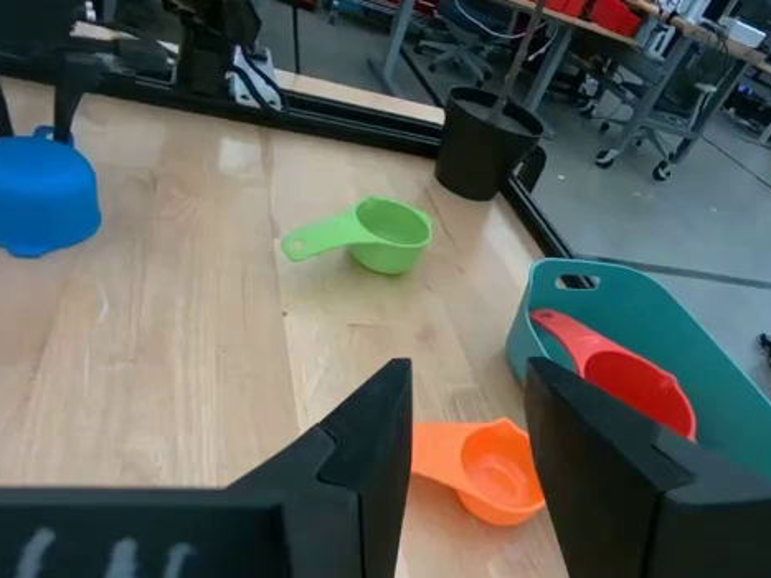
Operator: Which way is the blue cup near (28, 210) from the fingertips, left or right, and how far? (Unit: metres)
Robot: 0.253 metres to the left
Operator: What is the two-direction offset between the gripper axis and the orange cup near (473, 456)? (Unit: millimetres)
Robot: 25 millimetres to the right, 156 millimetres down
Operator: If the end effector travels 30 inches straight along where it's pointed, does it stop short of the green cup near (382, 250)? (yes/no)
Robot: no
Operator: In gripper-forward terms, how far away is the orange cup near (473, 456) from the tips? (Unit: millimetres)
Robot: 175 millimetres
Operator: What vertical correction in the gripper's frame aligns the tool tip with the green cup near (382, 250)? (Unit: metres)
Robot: 0.070 metres down
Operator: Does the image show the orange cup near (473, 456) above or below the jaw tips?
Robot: below
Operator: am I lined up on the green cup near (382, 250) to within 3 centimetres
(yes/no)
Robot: no
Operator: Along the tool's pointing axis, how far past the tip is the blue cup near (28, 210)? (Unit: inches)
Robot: 9.1 inches
